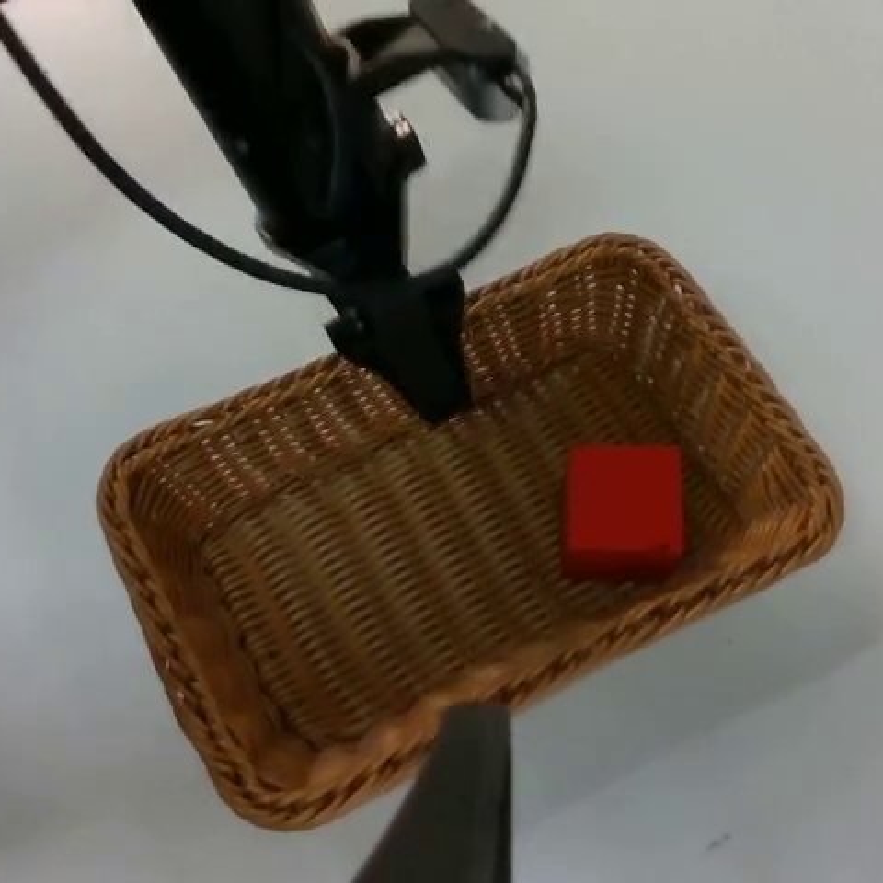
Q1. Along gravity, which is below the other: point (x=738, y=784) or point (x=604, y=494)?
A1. point (x=738, y=784)

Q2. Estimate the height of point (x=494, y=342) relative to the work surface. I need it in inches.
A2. 1.5

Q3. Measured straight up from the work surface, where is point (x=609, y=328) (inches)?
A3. 0.9

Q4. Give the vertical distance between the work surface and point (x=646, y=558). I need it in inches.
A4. 2.2

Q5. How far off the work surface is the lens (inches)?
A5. 20.0

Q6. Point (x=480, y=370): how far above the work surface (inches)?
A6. 1.0

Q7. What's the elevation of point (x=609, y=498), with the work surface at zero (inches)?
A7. 2.6

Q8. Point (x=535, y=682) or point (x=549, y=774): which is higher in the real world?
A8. point (x=535, y=682)

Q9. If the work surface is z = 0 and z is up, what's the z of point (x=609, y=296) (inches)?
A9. 1.6

